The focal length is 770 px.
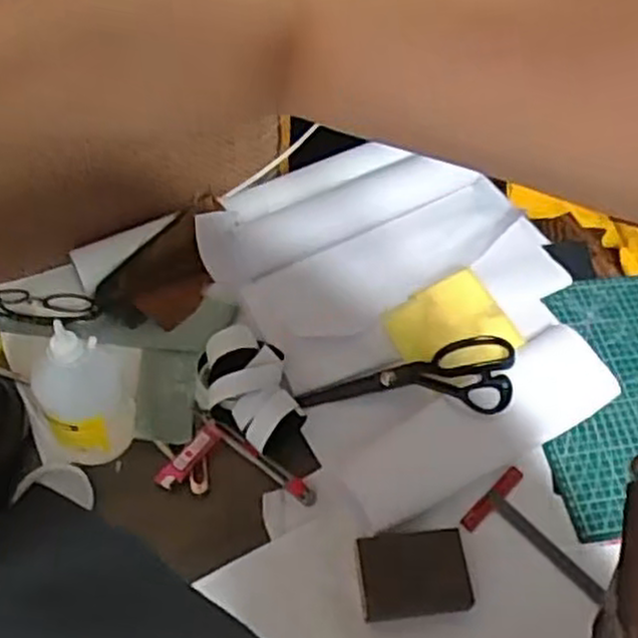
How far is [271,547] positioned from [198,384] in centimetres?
18.3

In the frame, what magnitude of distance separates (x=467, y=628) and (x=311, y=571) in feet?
0.478

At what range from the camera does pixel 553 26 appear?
26.3cm

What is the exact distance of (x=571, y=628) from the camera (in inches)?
26.85

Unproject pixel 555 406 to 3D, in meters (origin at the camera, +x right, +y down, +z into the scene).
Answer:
(0.245, 0.091, 0.808)

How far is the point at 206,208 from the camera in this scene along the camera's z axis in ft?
2.871

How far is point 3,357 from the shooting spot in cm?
81.9

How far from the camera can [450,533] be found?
2.338 ft

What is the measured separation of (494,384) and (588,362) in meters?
0.117

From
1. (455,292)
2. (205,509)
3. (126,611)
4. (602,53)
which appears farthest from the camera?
(455,292)

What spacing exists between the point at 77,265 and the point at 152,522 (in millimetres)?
307

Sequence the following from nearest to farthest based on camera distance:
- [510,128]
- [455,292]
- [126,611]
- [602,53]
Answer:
[602,53], [510,128], [126,611], [455,292]

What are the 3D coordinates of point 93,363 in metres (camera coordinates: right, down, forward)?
(-0.194, 0.038, 0.658)

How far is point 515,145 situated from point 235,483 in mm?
538

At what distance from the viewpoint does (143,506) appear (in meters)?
0.730

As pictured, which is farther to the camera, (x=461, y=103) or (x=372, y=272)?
(x=372, y=272)

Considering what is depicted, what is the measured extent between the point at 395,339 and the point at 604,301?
25.6 centimetres

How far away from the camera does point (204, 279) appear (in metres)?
0.863

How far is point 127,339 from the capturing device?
0.831 metres

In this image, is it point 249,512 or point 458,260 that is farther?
point 458,260

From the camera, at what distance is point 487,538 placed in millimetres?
738

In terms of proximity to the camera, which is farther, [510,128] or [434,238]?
[434,238]

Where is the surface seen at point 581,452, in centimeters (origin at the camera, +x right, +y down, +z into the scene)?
(26.7, 13.6, 79.7)
